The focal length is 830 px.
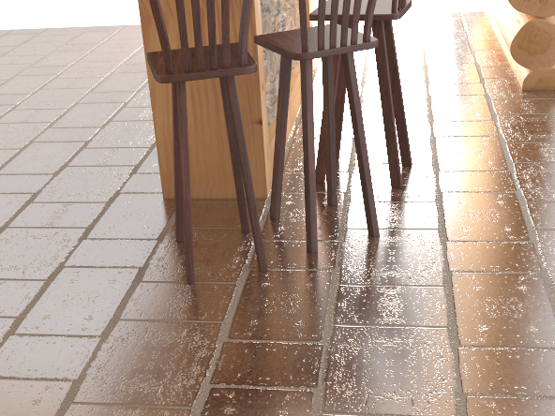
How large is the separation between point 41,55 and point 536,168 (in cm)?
474

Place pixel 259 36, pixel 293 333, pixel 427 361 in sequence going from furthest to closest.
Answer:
pixel 259 36 > pixel 293 333 > pixel 427 361

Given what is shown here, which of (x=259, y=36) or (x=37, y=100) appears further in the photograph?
(x=37, y=100)

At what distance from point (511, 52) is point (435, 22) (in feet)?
7.38

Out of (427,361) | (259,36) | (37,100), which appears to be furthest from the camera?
(37,100)

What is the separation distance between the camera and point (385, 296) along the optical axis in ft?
10.5

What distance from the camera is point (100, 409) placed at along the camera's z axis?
263 cm

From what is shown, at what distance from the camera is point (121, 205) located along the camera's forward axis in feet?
13.7

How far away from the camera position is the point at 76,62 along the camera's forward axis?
279 inches

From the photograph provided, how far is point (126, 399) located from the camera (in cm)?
267

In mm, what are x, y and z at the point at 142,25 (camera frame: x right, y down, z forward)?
(-622, -840, 3869)

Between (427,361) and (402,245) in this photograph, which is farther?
(402,245)

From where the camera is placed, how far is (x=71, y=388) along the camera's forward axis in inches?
108

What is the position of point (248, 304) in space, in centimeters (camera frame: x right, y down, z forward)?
(-11, 37, 319)

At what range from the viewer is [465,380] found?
267cm

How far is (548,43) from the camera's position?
5418mm

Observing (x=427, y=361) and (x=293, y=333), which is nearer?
(x=427, y=361)

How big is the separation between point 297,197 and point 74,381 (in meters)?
1.69

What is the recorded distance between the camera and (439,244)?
3575mm

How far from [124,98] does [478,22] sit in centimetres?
338

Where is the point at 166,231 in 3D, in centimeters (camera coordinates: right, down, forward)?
(-52, 11, 384)

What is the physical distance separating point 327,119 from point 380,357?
1320 millimetres

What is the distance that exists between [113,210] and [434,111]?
2209 mm
